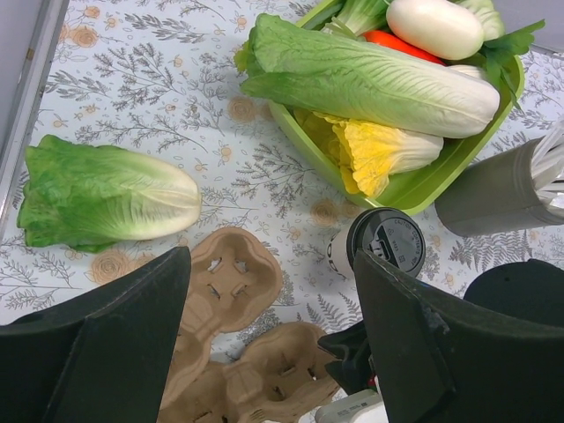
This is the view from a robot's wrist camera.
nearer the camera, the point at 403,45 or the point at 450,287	The point at 403,45.
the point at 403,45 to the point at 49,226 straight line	18 inches.
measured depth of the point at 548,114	24 inches.
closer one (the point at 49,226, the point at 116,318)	The point at 116,318.
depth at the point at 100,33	18 inches.
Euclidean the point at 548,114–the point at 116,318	30 inches.
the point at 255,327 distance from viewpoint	17 inches.
